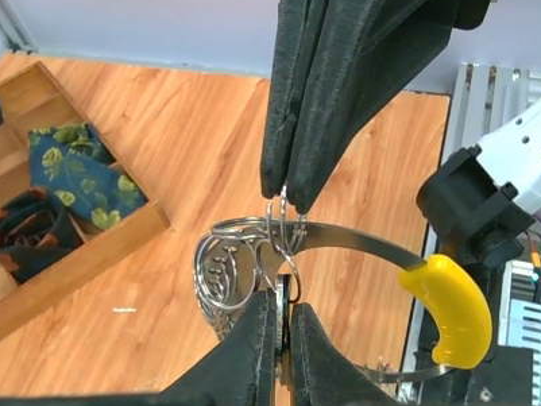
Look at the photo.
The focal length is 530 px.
straight-line distance the surface at (7,161) to the surface at (124,58) (cm): 29.4
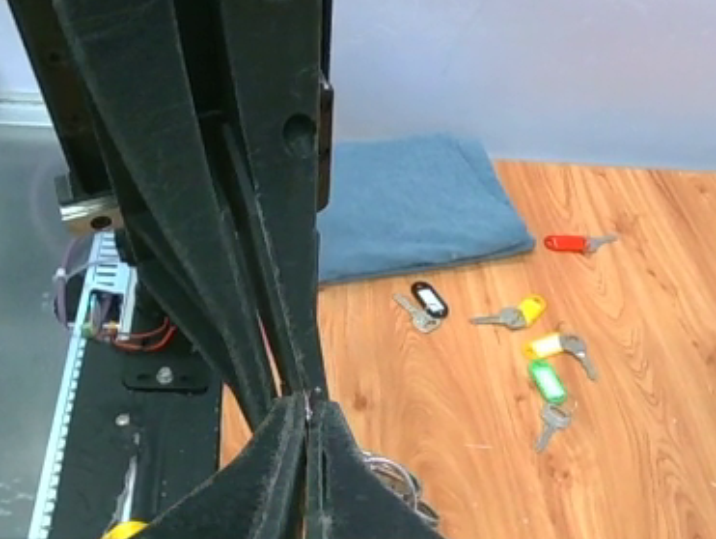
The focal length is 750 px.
straight-line distance the surface at (359,520) to the surface at (354,466) (cm): 2.1
